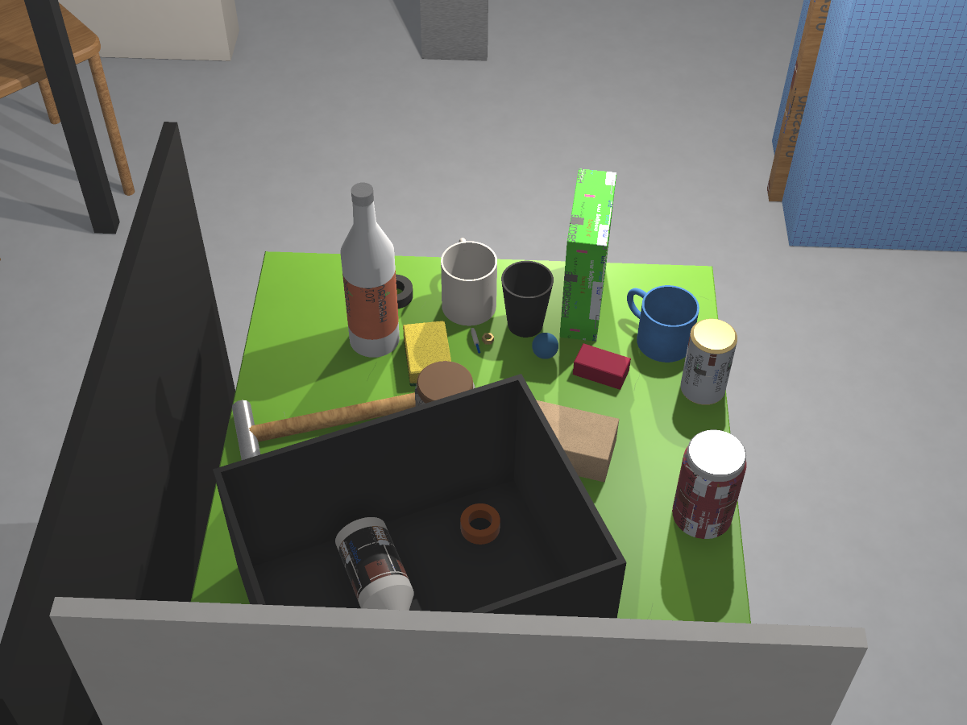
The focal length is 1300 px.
depth of the mug at 666,312 ... 198cm
3D dist the sponge at 425,346 to the block at 601,366 ... 26cm
the jar at 709,484 ↔ the mug at 666,312 distance ... 41cm
depth of the jar at 709,484 ... 165cm
depth reading for the block at 601,366 ... 190cm
